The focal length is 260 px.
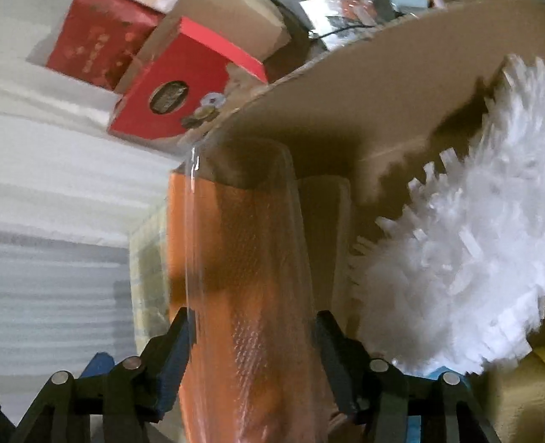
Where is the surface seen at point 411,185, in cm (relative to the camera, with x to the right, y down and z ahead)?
(7.0, -1.9, 11.8)

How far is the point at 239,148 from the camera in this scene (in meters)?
0.153

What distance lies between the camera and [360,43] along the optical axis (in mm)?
91

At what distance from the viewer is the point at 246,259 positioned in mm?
152

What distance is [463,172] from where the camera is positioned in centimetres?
8.8

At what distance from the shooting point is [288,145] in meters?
0.161

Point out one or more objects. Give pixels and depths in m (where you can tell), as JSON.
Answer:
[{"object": "white fluffy duster", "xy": [472, 240], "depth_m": 0.075}, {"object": "long clear plastic package", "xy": [252, 325]}]

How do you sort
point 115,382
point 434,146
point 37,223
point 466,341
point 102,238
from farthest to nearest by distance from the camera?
point 102,238 > point 37,223 > point 434,146 > point 466,341 > point 115,382

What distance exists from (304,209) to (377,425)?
169 mm

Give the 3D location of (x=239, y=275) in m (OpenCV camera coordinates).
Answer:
(-0.019, 0.031, 0.149)

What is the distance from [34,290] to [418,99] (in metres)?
0.674

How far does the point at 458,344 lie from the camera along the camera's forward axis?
0.077 meters

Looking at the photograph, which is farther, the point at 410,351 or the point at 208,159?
the point at 208,159

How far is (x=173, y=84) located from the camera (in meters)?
0.463

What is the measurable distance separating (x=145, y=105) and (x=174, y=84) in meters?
0.090

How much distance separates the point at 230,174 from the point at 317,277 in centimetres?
9.5

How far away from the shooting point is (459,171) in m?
0.091

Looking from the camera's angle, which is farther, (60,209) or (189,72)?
(189,72)
